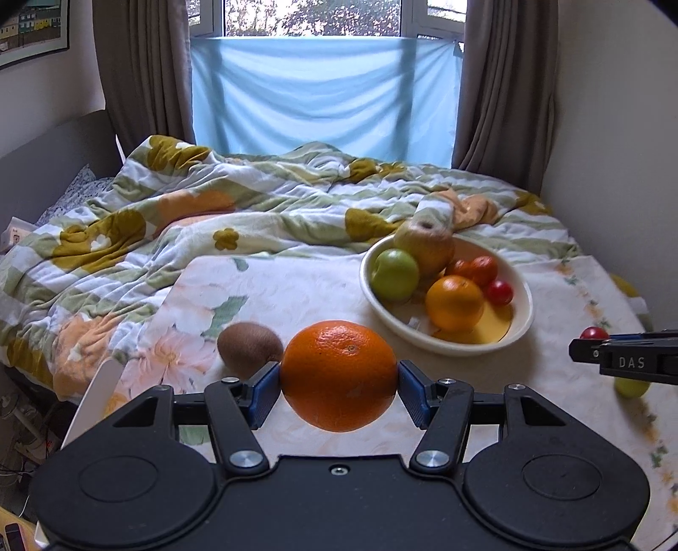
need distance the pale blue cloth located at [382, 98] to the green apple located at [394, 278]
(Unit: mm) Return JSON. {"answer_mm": 1323}
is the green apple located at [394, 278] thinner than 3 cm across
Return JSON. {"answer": false}
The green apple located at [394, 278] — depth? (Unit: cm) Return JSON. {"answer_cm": 31.0}
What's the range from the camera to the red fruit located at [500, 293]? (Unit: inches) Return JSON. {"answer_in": 12.7}
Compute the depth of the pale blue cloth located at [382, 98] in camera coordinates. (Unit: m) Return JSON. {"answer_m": 1.260}
